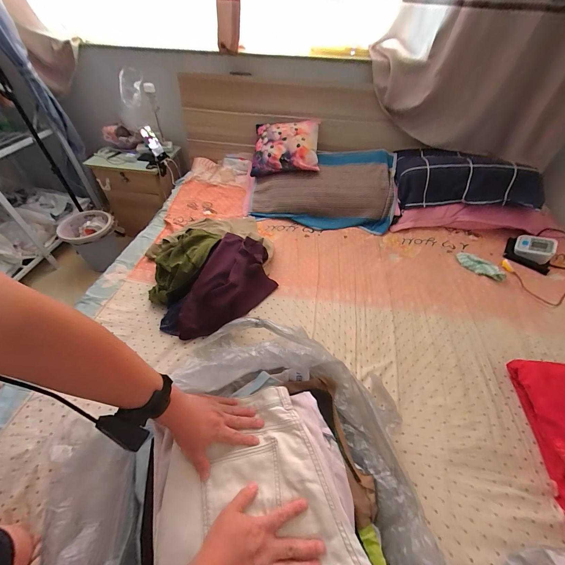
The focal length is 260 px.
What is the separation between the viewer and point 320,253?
1048mm

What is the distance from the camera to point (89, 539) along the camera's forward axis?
0.409 m

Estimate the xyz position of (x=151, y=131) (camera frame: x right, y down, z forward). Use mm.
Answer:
(-658, -757, 1319)

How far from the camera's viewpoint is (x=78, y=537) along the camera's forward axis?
406 mm

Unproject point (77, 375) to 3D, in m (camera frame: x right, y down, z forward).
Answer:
(-0.247, 0.111, 0.315)

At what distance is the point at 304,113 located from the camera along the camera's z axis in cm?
146.2

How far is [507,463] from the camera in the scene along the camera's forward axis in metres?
0.577

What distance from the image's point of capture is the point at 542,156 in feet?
3.974

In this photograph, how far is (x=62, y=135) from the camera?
1301 millimetres

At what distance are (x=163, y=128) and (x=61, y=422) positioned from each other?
1.496 m

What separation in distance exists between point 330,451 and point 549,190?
163.4 cm

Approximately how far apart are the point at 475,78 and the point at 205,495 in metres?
1.666

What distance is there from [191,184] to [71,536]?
4.357 ft

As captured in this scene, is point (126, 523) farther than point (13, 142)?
No

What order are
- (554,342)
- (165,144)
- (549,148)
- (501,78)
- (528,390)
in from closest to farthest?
(528,390) → (554,342) → (501,78) → (549,148) → (165,144)

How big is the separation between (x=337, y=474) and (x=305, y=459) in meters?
0.060

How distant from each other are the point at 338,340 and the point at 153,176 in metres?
1.296

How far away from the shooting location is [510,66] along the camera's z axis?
1033 mm

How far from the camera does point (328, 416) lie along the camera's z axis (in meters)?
0.584

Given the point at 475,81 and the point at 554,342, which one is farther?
the point at 475,81

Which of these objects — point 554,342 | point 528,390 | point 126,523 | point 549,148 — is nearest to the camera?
point 126,523

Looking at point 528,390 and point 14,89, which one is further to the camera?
point 14,89

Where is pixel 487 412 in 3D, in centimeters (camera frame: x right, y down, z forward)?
(49.6, 31.5, 63.9)
